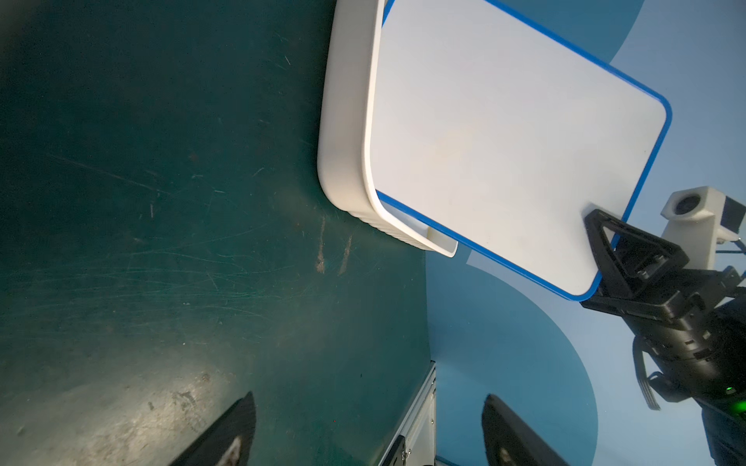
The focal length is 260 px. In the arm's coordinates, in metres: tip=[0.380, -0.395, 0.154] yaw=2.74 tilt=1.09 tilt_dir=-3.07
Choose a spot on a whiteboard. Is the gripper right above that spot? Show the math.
Whiteboard: at (516, 136)
Where the gripper would land: (183, 329)
Offset right in the image ≈ 0.213 m
Offset up in the image ≈ 0.140 m
Image right, in the arm's axes = (cos(yaw), sin(yaw)) = (cos(2.74), sin(2.74)) = (-0.920, 0.391)
Image up, in the arm's axes = (-sin(yaw), cos(yaw)) = (-0.391, -0.920)
Move = offset right * image right + offset up * image up = 0.213 * (-0.920, 0.391) + 0.140 * (-0.391, -0.920) = (-0.251, -0.046) m
New position = tip + move = (0.380, -0.395) + (-0.251, -0.046) = (0.129, -0.441) m
Distance to move = sqrt((-0.251)^2 + (-0.046)^2) = 0.255 m
Lined up (within 0.02 m)? 0.255 >= 0.02, so no
